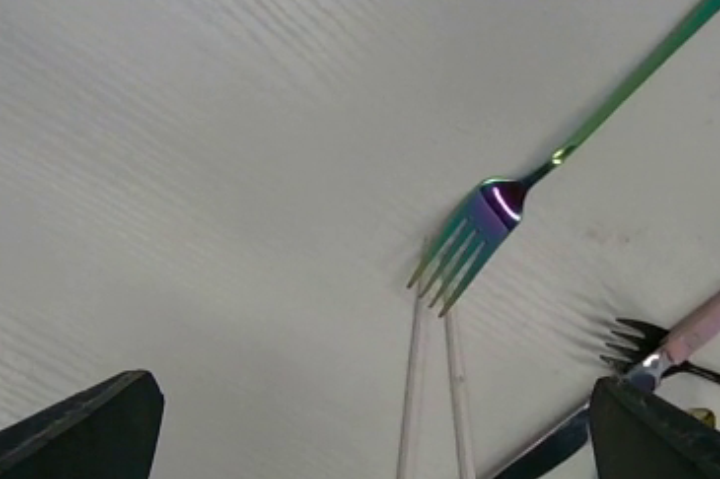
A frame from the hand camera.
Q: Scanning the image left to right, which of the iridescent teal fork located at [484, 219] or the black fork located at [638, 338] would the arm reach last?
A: The black fork.
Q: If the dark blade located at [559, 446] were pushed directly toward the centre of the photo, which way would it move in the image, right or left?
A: Left.
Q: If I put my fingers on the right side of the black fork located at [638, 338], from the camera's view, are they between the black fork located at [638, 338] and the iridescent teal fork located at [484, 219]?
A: No.
